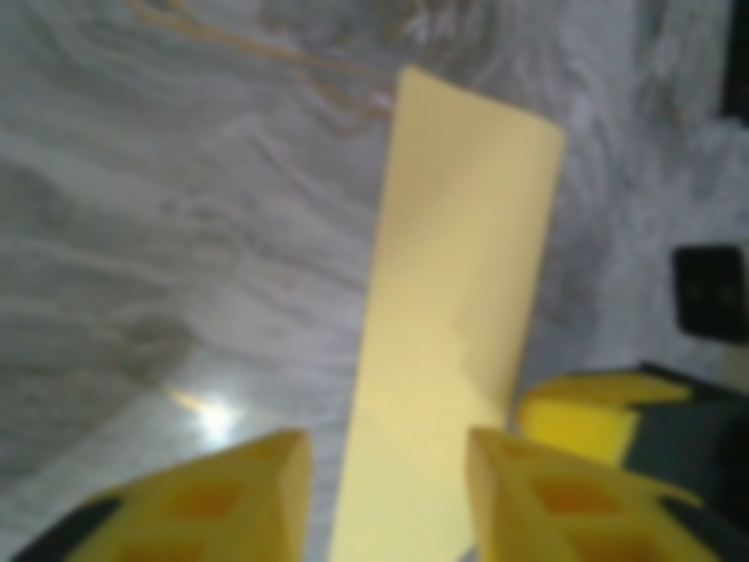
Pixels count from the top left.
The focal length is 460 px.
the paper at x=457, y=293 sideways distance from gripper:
1.0 in to the right
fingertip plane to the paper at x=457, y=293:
3.1 in
